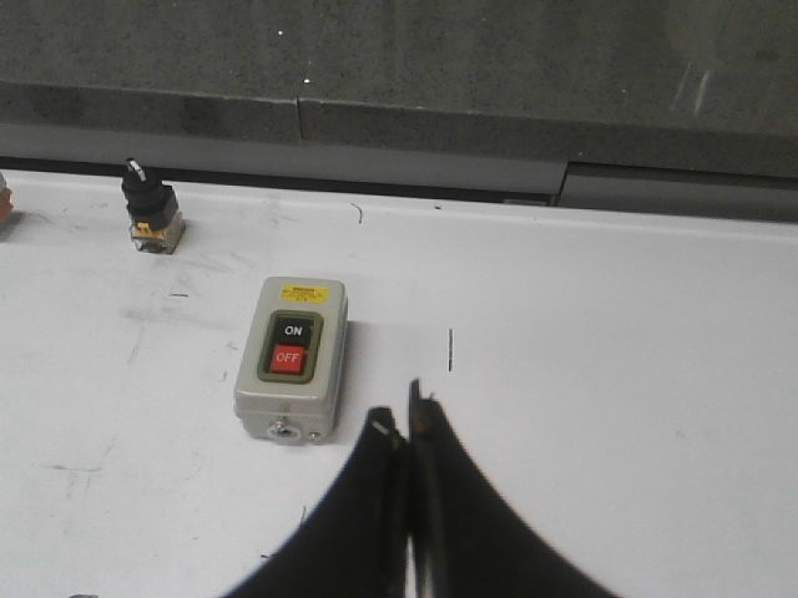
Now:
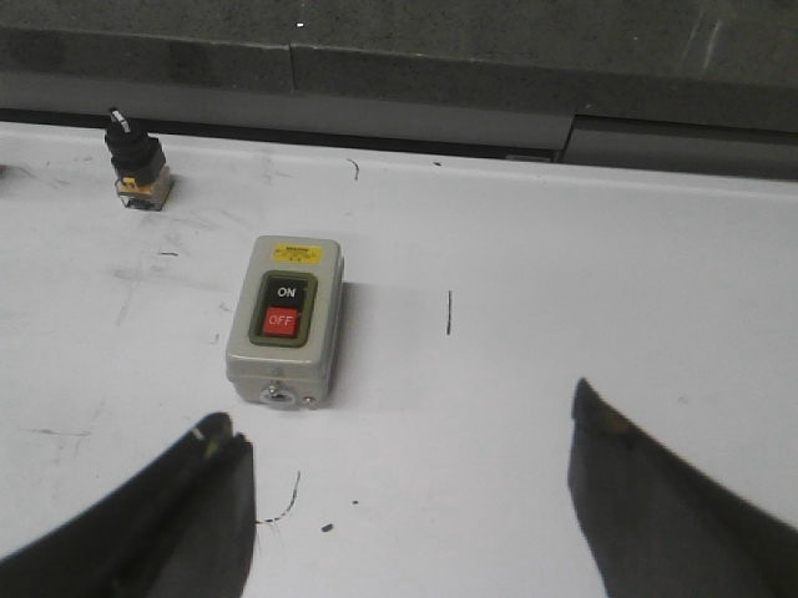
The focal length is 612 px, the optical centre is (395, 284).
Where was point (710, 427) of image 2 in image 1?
[706, 462]
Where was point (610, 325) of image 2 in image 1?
[607, 362]
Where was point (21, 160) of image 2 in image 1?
[40, 206]
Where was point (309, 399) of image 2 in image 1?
[314, 434]
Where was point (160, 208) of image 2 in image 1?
[171, 252]
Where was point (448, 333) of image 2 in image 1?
[449, 370]
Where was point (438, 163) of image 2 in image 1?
[438, 207]
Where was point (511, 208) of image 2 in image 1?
[509, 250]
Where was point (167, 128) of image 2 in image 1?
[179, 176]
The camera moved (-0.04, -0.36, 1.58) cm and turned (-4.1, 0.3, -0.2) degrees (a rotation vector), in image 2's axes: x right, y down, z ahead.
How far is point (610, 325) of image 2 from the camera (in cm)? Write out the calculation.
In image 1: (607, 362)
Lens distortion: small
Without the rotation = (607, 362) rotated by (4.1, -0.3, 0.2) degrees = (602, 318)
Parallax in x = 602 - 610 = -8 px, too small to triangulate
Depth by eye ≈ 42.2 cm
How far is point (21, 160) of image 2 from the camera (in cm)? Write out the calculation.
In image 1: (40, 206)
Lens distortion: small
Without the rotation = (40, 206) rotated by (4.1, -0.3, 0.2) degrees = (32, 159)
Parallax in x = 32 - 21 = 11 px
Pixels from centre = 32 - 395 = -363 px
Depth = (focal length * move right - pixels from centre * move ahead) / parallax = (612 * (-0.04) - (-363) * 1.58) / 11 = (-24.48 - (-573.54)) / 11 = 549.06 / 11 = 49.9 cm
